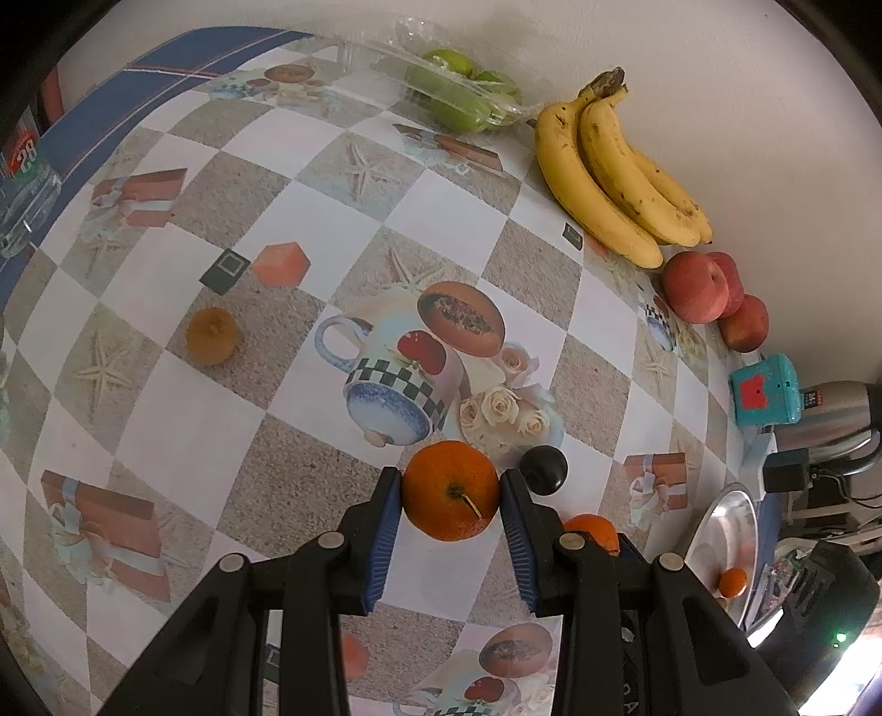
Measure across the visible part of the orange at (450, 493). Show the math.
Physical size ≈ 3.6 cm
Edges: (450, 440), (450, 541)
Size in pixels = 541 - 440 = 101 px
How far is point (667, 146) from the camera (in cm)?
24.1
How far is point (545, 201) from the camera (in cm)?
24.2
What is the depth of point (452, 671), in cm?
13.8
